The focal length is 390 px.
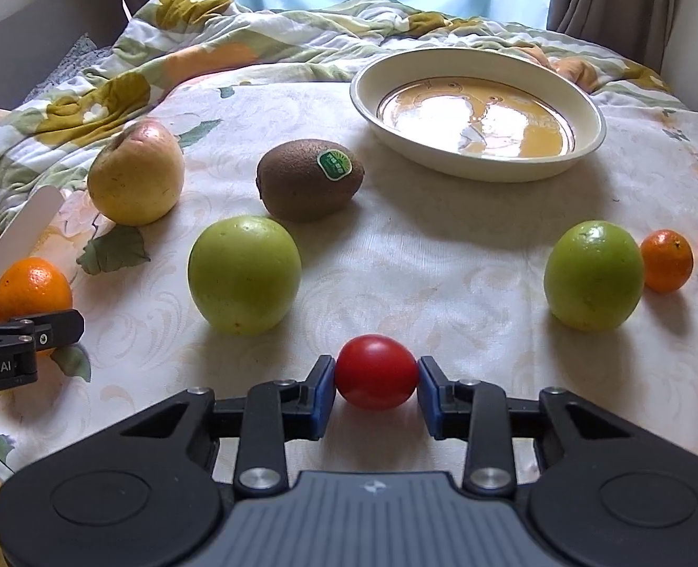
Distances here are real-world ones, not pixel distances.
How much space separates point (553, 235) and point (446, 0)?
1.428 meters

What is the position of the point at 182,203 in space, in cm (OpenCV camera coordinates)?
(-11.8, -5.5, 25.5)

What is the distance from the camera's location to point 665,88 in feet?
2.353

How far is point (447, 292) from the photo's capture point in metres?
0.193

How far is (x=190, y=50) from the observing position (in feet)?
2.511

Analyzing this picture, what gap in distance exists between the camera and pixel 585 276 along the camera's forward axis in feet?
0.485

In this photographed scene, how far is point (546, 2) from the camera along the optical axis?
1.071m

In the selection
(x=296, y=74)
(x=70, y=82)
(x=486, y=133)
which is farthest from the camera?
(x=70, y=82)

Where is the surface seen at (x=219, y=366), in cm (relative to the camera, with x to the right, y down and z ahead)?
(-6.2, 4.0, 17.9)

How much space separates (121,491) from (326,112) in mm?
319

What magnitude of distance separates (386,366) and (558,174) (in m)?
0.187

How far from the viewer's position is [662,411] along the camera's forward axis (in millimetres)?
138

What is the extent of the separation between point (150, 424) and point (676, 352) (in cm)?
23.4

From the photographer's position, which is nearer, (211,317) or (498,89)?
(211,317)

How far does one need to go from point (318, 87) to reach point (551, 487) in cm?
37.6

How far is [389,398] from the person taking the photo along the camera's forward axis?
0.424 feet

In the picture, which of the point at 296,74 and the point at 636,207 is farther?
the point at 296,74

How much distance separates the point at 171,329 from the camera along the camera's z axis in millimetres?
194

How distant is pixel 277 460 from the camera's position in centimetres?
6.5

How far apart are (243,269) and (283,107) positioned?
8.99 inches

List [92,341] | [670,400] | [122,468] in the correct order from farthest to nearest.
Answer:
1. [92,341]
2. [670,400]
3. [122,468]

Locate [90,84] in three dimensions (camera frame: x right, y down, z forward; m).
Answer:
(-0.706, -0.523, 0.783)
